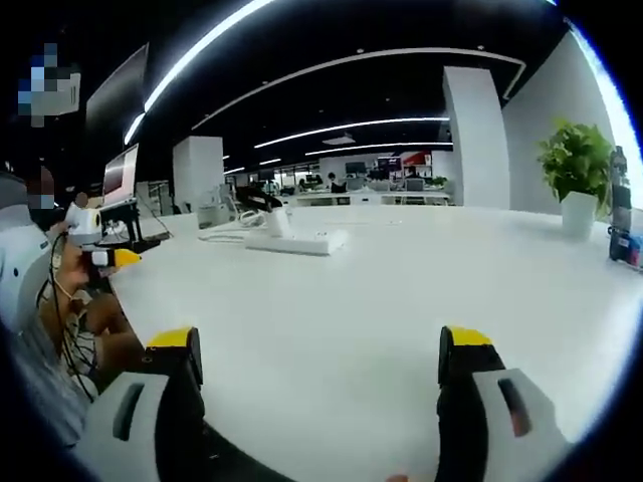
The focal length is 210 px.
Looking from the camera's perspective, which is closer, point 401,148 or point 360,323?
point 360,323

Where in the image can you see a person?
(45, 331)

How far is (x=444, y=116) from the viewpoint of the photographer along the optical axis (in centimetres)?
347.7

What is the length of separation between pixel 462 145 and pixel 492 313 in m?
2.699

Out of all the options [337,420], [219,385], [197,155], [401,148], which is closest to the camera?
[337,420]

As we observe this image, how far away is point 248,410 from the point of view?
89 millimetres

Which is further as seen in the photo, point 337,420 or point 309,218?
point 309,218

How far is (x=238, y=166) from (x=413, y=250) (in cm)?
579.0

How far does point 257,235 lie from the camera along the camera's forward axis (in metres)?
0.428

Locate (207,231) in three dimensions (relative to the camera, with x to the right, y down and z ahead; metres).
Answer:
(-0.421, -0.030, 0.711)

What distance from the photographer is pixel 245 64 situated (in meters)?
2.084

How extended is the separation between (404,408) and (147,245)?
74.9 centimetres

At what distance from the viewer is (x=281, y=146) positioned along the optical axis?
5.032 m

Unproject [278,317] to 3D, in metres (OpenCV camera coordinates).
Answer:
(-0.040, 0.074, 0.189)

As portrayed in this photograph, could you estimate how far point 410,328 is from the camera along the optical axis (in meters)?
0.155

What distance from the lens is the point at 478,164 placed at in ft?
6.334

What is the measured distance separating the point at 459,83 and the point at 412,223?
8.821 feet

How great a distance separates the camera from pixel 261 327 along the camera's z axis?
0.574 feet
